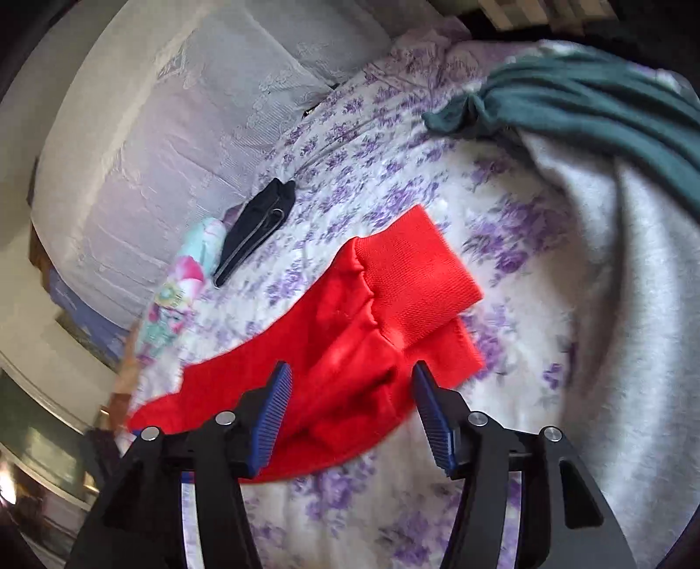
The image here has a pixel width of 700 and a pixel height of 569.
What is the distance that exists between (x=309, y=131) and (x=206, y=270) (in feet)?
1.63

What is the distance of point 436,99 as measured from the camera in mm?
399

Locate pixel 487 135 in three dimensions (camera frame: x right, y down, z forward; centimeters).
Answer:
(14.2, -17.0, 21.7)

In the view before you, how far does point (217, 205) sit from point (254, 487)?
92.3 cm

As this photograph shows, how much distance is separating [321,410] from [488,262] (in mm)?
128

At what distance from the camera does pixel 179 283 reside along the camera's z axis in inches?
24.30

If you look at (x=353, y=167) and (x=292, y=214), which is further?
(x=292, y=214)

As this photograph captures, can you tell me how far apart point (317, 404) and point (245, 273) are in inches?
16.26

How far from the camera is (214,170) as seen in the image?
0.74 metres

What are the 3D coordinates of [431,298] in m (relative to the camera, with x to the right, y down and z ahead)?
(0.040, 0.000, 0.130)

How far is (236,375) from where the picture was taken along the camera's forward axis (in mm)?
251

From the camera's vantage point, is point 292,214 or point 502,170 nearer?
point 502,170

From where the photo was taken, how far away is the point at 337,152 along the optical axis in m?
0.55

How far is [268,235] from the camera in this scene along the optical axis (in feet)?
1.77

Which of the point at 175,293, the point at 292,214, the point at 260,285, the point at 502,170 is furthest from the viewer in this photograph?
the point at 175,293

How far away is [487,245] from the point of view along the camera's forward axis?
15.0 cm

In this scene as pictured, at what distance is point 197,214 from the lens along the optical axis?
0.84 m
